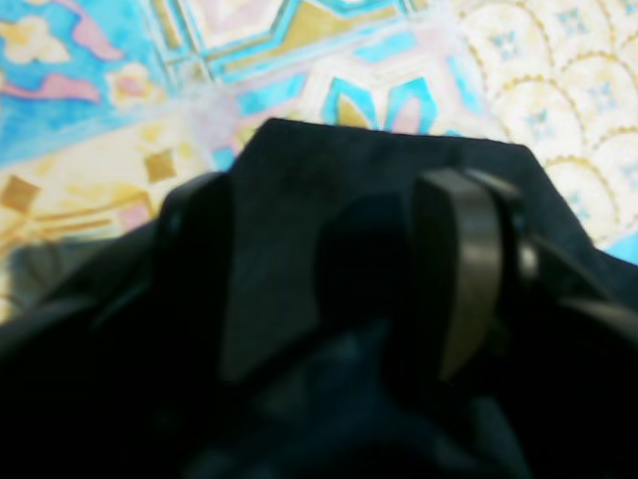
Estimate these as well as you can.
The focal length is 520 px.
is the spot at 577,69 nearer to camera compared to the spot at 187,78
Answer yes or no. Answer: no
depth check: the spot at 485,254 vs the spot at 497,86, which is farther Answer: spot at 497,86
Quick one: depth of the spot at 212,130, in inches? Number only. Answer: 5.6
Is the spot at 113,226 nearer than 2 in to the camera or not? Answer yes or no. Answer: no
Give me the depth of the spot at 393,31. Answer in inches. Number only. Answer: 6.3
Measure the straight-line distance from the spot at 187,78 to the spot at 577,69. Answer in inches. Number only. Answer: 5.0
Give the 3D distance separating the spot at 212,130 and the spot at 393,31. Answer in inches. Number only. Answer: 2.5
